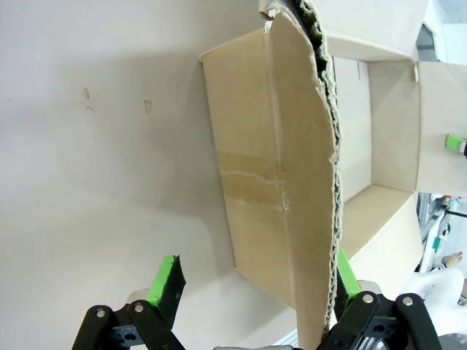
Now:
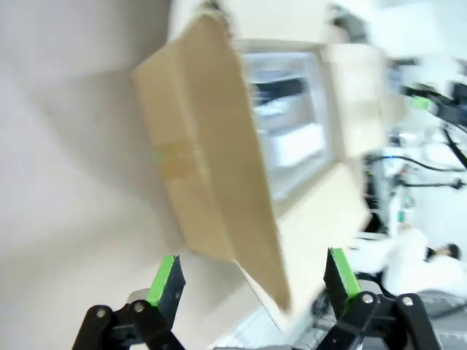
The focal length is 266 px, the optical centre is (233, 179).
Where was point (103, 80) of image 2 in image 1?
[164, 63]
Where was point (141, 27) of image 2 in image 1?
[218, 2]
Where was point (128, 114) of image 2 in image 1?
[191, 110]
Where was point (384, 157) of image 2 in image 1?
hidden
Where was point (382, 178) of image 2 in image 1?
[428, 199]
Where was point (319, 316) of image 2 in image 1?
hidden
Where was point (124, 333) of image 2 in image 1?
on the gripper
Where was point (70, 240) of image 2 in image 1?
[100, 257]
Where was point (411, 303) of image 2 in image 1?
on the gripper
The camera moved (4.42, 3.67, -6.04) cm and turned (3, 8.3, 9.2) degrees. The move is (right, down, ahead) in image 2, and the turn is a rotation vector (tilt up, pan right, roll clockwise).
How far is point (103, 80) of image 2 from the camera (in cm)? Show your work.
In image 1: (164, 63)
Lens distortion: too large to triangulate
Depth by eye ≈ 27.8 cm
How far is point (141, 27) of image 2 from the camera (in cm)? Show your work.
In image 1: (218, 2)
Lens distortion: too large to triangulate
Depth by eye ≈ 30.4 cm
